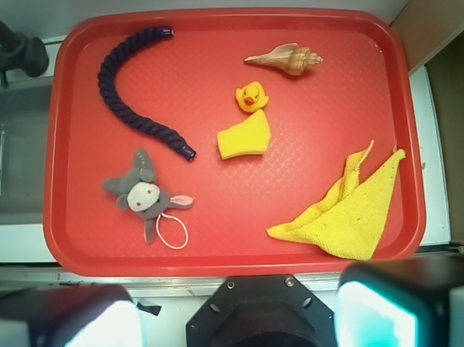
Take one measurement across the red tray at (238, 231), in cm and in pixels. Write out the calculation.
Real span ≈ 40.4 cm
Opposite edges: (48, 146), (416, 138)
Span in the image = √((416 - 48)² + (146 - 138)²) = 368 px
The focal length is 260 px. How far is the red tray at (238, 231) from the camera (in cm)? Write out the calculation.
Depth = focal length · real span / span in the image = 260 · 40.4 / 368 = 28.5 cm
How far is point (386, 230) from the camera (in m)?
0.28
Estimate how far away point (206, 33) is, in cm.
29.9
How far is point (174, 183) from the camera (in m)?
0.28
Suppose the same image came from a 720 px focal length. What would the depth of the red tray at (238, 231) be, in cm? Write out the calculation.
Depth = focal length · real span / span in the image = 720 · 40.4 / 368 = 79.0 cm
